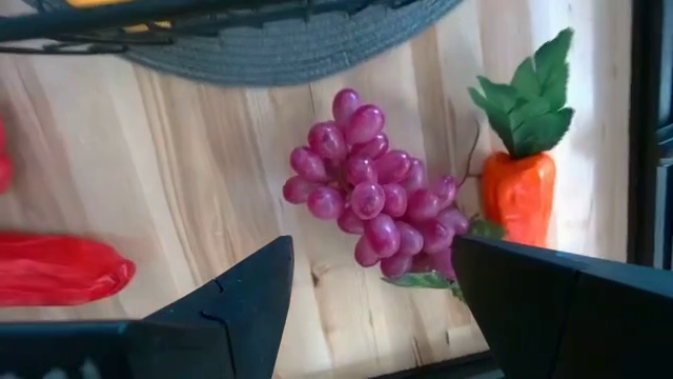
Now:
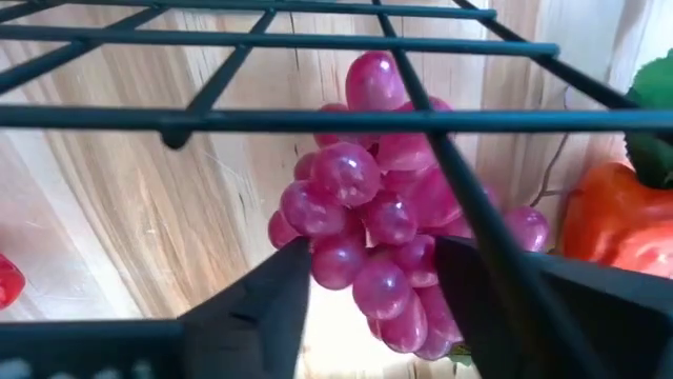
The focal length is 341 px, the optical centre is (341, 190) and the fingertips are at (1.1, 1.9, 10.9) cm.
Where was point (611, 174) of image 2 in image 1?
[496, 154]
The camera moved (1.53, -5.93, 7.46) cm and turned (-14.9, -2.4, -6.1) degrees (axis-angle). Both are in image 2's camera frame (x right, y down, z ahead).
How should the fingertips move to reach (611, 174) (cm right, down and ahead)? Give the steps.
Same point in image 1: (496, 154)
Lens distortion: small
Without the rotation = (496, 154) rotated by (14.9, 2.4, 6.1) degrees = (532, 77)
Shift in y = 77 − 174 = -97 px
Pixels from centre = 77 − 190 = -113 px
Depth = (focal length × move down − pixels from centre × move ahead) ÷ shift = (341 × (-5.93) − (-113) × 7.46) ÷ (-97) = (-2022.13 − (-842.98)) ÷ (-97) = -1179.15 ÷ (-97) = 12.2 cm
Right of the camera = (x − centre x) × depth ÷ focal length = (611 − 341) × 12.2 ÷ 341 = 9.7 cm
Down from the camera = (y − centre y) × depth ÷ focal length = (174 − 190) × 12.2 ÷ 341 = -0.6 cm
From the fingertips = (right, down, depth) − fingertips = (9.7, -0.6, 12.2) − (1.1, 1.9, 10.9) = (8.6, -2.5, 1.3) cm
Would closing now pinch that exact spot? no
